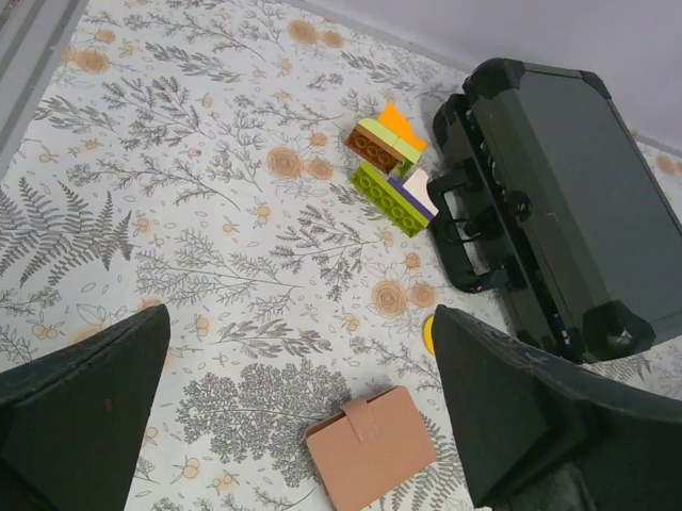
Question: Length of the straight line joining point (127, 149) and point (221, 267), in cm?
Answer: 14.9

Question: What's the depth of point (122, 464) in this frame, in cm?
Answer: 10.7

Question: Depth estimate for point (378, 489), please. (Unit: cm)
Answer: 38.7

